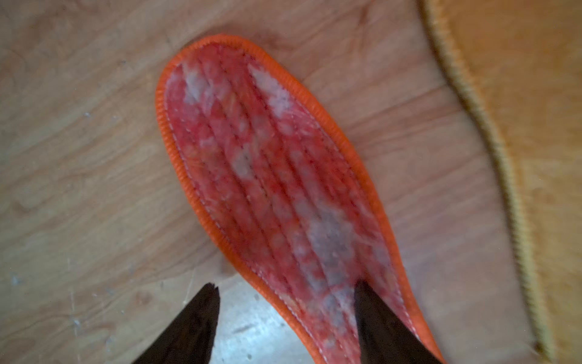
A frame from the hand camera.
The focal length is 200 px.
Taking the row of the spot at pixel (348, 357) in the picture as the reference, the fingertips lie above it.
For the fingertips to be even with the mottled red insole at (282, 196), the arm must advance 2 centimeters.
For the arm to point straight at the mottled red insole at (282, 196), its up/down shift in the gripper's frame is 4 centimeters up.
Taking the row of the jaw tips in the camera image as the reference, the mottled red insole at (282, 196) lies above it.
